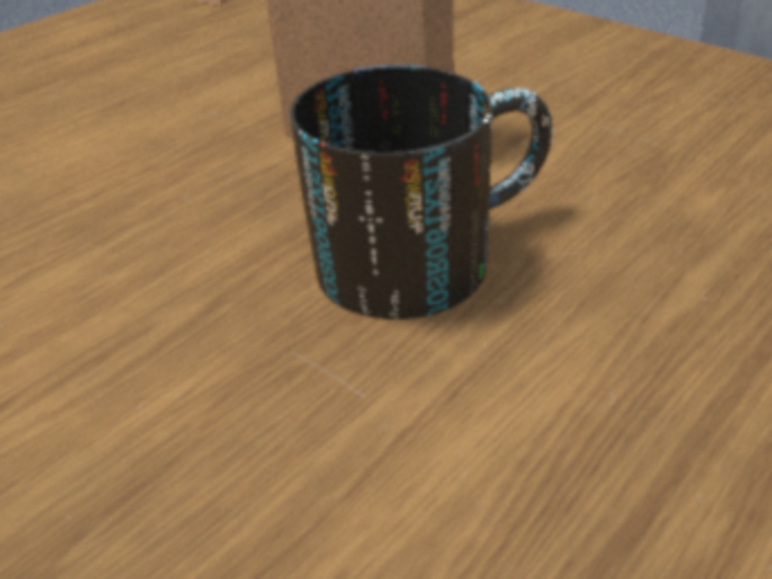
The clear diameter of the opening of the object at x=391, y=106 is 75 millimetres.
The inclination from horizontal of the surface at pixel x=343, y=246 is 88 deg.
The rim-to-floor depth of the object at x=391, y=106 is 70 millimetres.
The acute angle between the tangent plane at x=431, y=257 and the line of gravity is 2 deg.
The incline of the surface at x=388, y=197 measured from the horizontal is 89 deg.
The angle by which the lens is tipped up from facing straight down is 53 deg.
